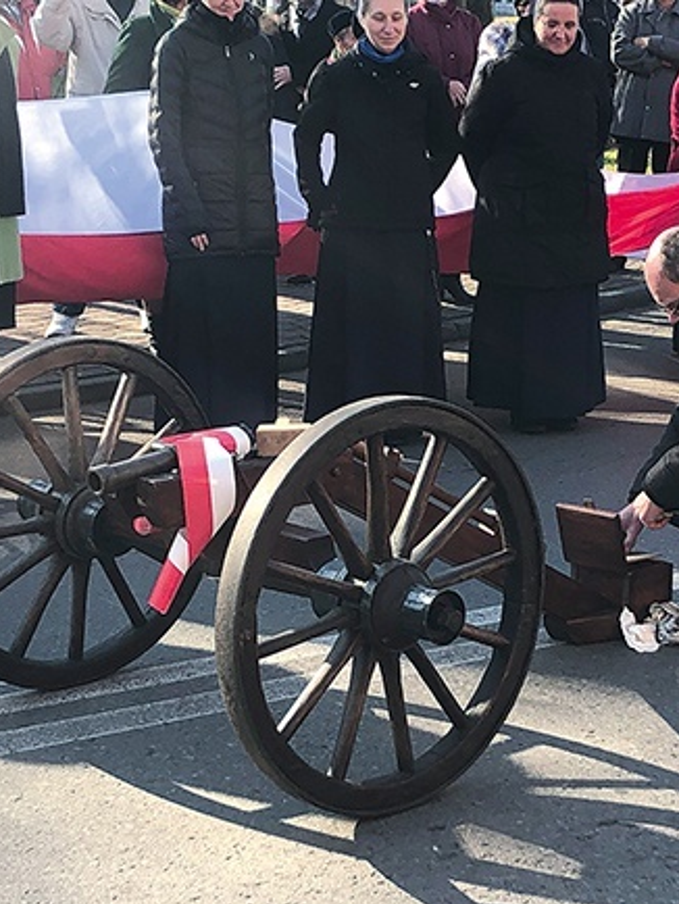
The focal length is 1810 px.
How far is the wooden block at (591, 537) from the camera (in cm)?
507.0
